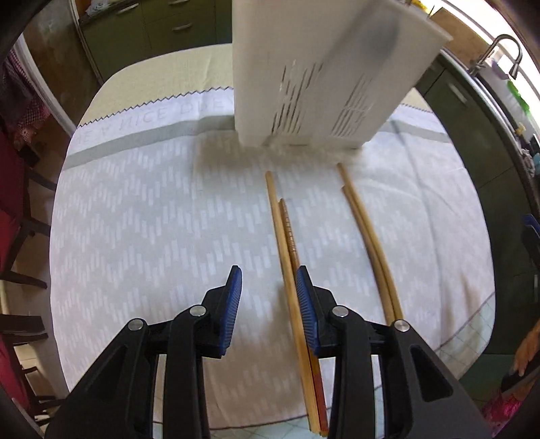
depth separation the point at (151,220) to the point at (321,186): 25 mm.
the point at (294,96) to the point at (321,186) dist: 83 mm.
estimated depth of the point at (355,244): 167 mm.
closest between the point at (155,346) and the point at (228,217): The point at (155,346).
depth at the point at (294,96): 127 mm.
